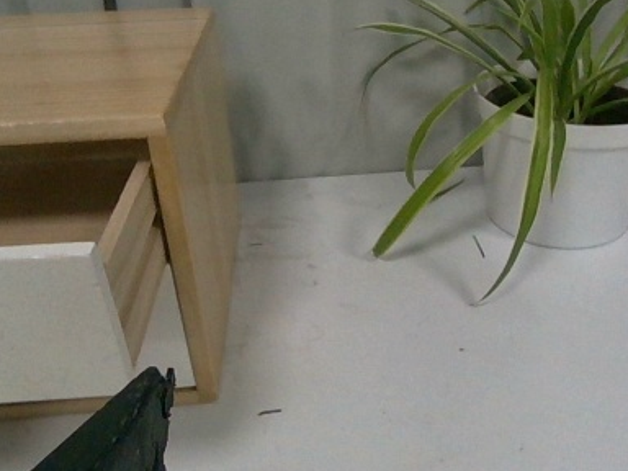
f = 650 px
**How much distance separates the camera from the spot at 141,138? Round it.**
0.36m.

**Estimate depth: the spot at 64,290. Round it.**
0.27m.

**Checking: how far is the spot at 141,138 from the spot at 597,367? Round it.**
0.35m.

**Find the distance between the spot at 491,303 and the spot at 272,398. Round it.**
0.20m.

